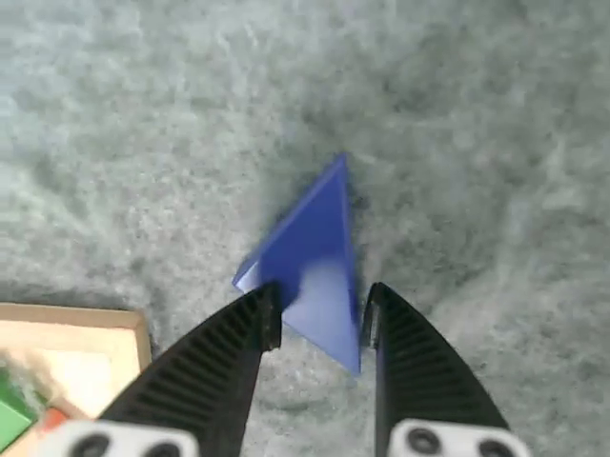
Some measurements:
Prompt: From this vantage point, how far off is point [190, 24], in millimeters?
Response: approximately 103 millimeters

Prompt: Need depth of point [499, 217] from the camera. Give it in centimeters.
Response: approximately 11.7 centimeters

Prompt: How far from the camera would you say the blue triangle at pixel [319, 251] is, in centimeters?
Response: approximately 11.3 centimeters

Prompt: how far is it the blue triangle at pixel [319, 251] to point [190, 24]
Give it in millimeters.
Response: approximately 64 millimeters

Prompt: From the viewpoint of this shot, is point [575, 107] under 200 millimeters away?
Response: yes

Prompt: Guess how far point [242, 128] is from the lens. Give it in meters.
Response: approximately 0.111 meters

